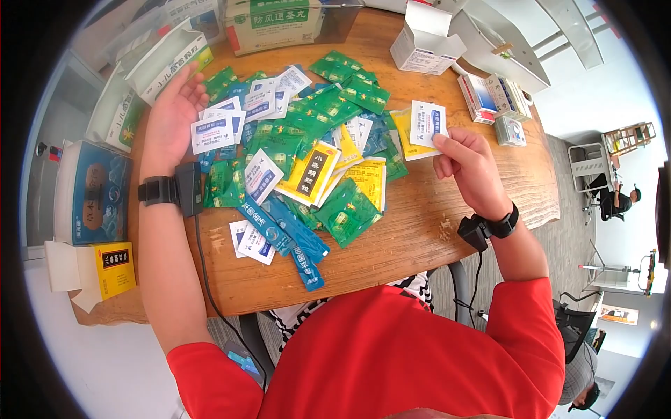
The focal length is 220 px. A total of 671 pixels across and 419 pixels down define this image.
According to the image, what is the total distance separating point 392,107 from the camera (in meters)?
0.333

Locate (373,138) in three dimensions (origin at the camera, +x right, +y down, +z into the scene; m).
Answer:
(0.039, -0.109, 0.288)

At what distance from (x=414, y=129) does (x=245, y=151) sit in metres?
0.229

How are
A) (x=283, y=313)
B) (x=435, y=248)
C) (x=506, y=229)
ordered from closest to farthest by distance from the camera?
(x=506, y=229) → (x=435, y=248) → (x=283, y=313)

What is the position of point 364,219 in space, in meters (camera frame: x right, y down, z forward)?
(0.025, 0.004, 0.279)

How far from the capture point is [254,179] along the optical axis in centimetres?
25.9

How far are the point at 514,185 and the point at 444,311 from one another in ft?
3.600

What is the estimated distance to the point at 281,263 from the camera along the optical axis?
0.283 m

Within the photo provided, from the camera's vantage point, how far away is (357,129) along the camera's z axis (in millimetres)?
283

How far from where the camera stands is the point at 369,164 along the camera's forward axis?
0.289 m

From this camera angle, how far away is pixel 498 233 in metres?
0.262

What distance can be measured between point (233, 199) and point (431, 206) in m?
0.304

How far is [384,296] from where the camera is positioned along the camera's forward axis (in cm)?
43.3

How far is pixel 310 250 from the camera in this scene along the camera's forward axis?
0.275 meters

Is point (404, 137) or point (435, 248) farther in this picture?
point (435, 248)

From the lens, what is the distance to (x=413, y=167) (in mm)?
331

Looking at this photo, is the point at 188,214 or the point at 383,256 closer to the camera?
the point at 188,214

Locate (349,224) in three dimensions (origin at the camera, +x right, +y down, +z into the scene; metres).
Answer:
(0.005, 0.011, 0.277)

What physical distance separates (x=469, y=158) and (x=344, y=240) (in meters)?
0.191

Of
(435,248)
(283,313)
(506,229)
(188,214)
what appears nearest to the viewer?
(188,214)

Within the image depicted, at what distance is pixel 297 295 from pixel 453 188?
0.315 meters

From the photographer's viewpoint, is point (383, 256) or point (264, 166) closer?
point (264, 166)

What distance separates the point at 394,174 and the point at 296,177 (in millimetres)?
135
